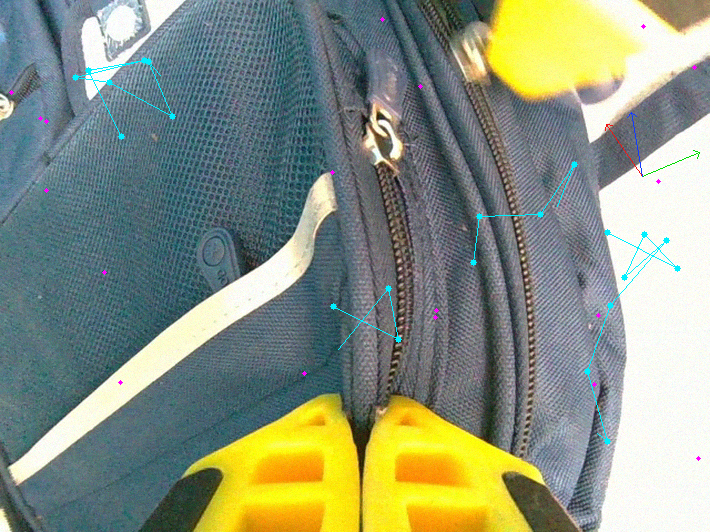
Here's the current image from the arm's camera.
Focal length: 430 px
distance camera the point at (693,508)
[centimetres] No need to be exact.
approx. 19 centimeters
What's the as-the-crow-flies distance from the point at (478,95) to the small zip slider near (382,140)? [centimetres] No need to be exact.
approx. 3 centimeters
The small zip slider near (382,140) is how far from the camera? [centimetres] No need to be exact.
approx. 9 centimeters
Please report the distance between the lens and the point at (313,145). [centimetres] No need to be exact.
approx. 9 centimeters
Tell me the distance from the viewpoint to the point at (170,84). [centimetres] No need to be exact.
approx. 11 centimeters
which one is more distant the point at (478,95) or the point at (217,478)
the point at (478,95)
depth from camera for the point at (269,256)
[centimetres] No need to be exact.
approx. 11 centimeters
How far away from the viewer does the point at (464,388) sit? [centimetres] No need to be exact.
approx. 9 centimeters
